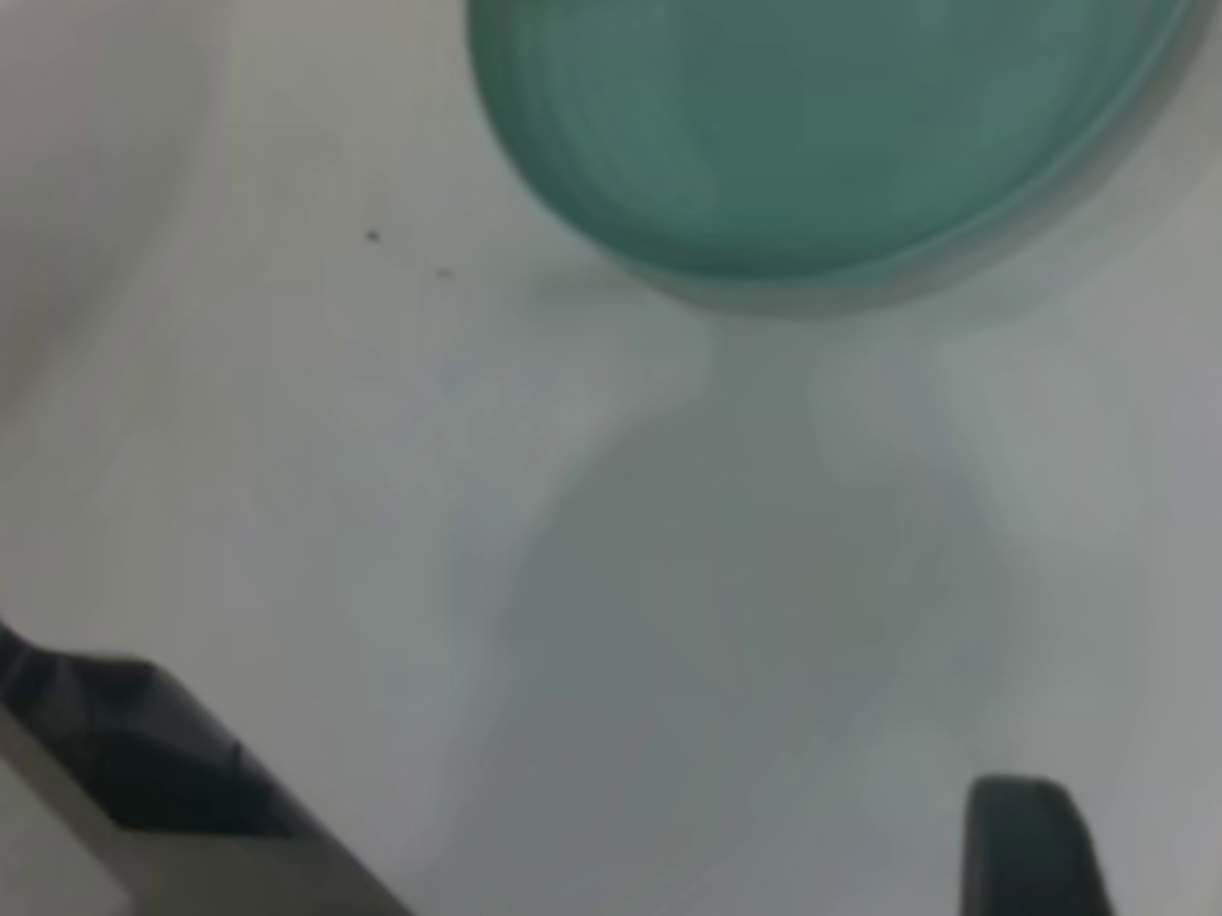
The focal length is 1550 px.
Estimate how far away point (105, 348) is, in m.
0.484
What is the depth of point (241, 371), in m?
0.462
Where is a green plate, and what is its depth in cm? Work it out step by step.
Position in the image: (748, 77)
Edge pixels: (478, 80), (1144, 80)
Apparent span = 1144 − 478 = 666 px
Physical span ≈ 17.3 cm
Distance from the camera = focal length × physical span / apparent span = 1550 × 17.3 / 666 = 40.3 cm
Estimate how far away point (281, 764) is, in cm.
42.3
